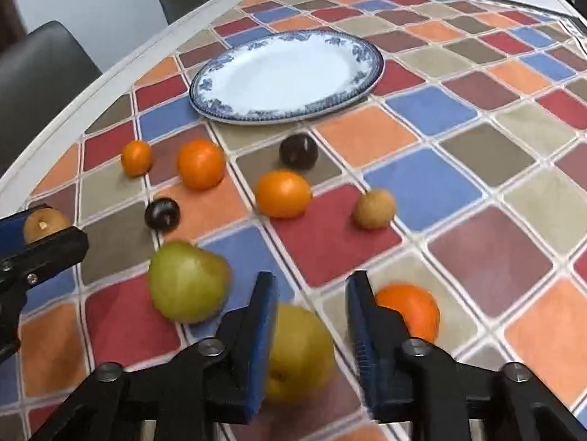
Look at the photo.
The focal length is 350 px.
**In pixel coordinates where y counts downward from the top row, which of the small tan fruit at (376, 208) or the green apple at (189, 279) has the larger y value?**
the green apple

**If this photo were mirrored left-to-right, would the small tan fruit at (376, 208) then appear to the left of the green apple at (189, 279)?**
yes

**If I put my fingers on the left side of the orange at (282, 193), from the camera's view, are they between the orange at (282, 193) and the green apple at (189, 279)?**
yes

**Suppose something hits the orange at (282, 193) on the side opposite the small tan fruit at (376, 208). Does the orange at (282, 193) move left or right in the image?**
right

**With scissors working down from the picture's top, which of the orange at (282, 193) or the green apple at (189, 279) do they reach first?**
the orange

